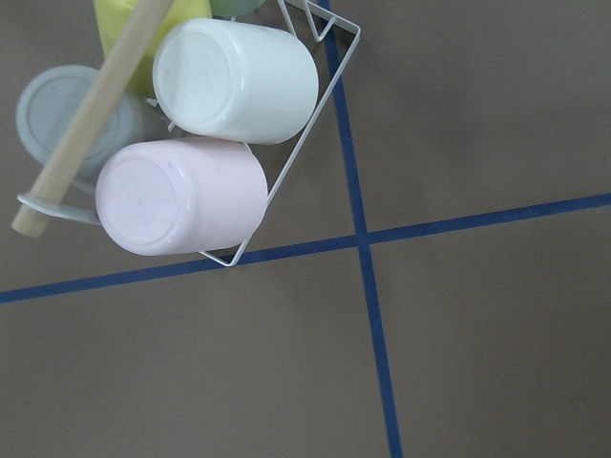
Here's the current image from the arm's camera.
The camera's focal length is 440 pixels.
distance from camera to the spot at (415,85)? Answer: Estimated at 37.4 cm.
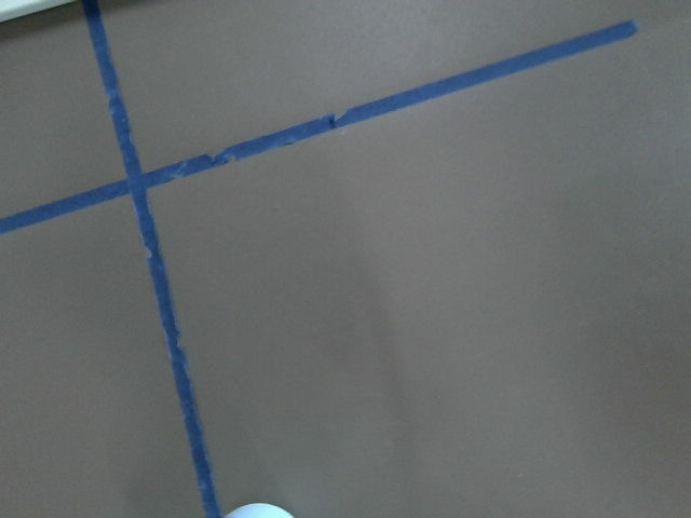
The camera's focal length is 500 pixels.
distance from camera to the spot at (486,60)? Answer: Estimated at 30.9 cm.
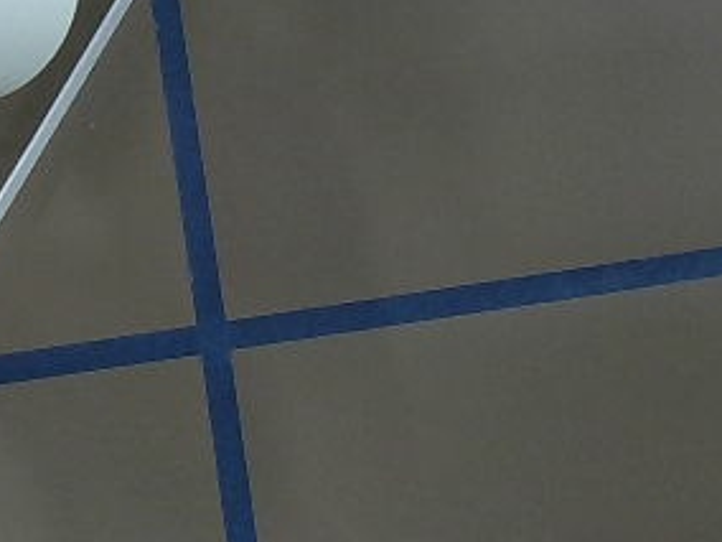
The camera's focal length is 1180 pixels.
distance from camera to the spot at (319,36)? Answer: Estimated at 41.2 cm.
